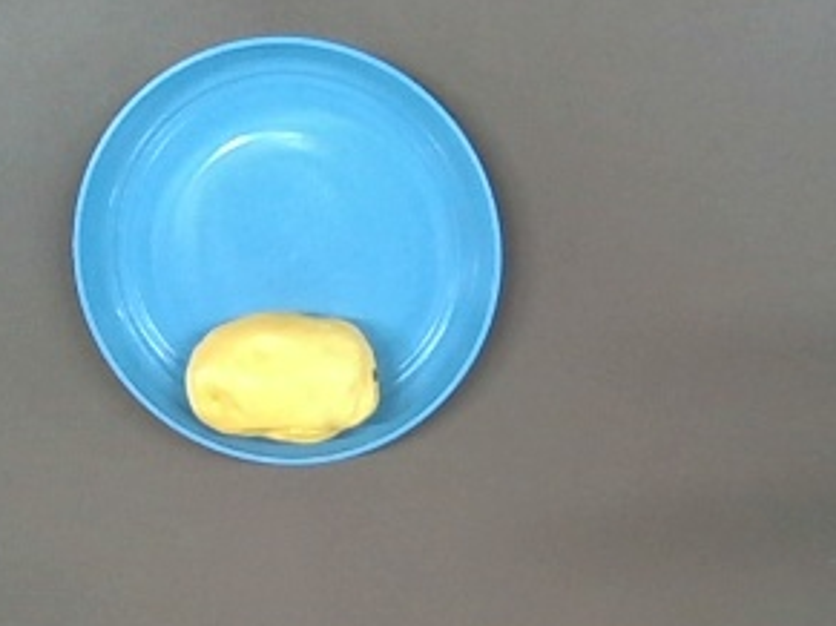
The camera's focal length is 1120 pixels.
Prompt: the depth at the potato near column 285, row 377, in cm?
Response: About 50.4 cm.

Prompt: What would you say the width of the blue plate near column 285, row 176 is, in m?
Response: Close to 0.198 m.

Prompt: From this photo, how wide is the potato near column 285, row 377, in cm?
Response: 5.8 cm or so.

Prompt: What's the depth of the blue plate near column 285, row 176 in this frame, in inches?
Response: Estimated at 20.7 in.

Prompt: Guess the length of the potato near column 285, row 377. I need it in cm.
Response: 8.7 cm end to end.

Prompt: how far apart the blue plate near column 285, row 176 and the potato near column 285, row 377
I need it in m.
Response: It's about 0.099 m.

